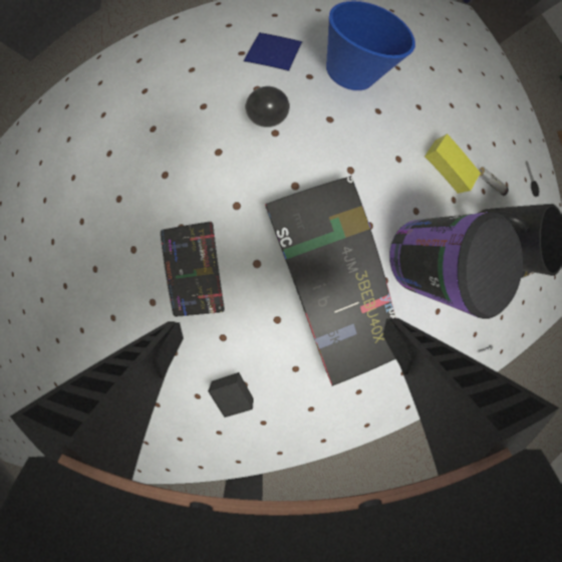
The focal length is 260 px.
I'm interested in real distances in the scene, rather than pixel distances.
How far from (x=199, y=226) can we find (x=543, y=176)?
502mm

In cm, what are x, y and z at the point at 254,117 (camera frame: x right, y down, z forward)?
(-2.3, -13.8, 18.7)

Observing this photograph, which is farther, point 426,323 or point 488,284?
point 426,323

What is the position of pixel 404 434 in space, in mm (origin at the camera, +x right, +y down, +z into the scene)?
(736, 909, 1215)

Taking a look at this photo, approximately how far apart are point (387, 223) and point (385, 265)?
0.136ft

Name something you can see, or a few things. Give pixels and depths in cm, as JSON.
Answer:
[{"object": "can", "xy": [460, 261], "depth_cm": 13.0}, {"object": "mug", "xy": [533, 235], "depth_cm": 14.7}, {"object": "box", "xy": [336, 275], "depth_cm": 21.1}, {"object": "card", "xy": [192, 269], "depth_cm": 23.0}, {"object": "ball", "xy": [267, 106], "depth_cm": 17.6}, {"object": "block", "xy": [231, 394], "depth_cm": 22.9}]

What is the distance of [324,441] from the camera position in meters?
0.27

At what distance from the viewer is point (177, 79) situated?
199mm

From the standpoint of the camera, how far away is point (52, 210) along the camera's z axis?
0.696ft

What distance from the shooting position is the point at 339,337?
0.22 meters

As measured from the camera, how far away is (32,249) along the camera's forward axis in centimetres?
21.7

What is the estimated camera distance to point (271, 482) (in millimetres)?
1232

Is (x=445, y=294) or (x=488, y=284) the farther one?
(x=445, y=294)

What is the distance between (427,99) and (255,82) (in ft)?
0.64

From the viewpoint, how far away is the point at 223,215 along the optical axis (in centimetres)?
22.5

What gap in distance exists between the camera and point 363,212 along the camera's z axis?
0.667ft

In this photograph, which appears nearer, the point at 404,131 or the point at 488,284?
the point at 488,284

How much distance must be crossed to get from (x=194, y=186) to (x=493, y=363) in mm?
439
